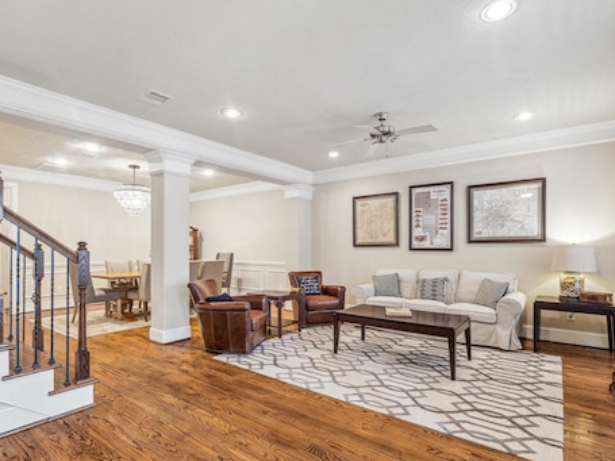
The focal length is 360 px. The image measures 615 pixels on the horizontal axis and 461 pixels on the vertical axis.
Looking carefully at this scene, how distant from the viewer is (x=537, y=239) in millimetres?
4880

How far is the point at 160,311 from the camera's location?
456cm

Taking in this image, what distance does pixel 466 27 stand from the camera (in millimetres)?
2565

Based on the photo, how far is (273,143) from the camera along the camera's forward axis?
203 inches

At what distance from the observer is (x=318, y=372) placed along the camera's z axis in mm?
3475

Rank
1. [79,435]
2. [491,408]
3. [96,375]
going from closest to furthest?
[79,435] → [491,408] → [96,375]

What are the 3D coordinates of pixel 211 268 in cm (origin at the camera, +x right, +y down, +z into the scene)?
(-173, 69, 637)

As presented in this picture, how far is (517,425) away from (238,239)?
22.5 feet

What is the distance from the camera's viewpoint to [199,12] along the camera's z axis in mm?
2377

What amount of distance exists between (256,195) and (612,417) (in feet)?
22.5

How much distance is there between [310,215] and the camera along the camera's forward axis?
23.4 feet

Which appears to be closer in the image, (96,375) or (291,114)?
(96,375)

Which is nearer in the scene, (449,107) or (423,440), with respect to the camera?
(423,440)

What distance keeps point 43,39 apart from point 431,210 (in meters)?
5.02

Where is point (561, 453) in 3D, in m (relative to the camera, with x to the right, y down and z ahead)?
(1.52, 1.34, 2.14)

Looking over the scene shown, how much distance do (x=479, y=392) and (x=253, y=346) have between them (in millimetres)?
2414

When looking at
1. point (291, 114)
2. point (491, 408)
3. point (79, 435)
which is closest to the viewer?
point (79, 435)

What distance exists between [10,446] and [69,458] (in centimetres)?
49

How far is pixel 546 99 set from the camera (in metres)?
3.78

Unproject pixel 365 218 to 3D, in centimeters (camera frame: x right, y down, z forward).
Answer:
(100, -19, 639)

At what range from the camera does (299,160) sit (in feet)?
19.9

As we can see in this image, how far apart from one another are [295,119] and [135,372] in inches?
125
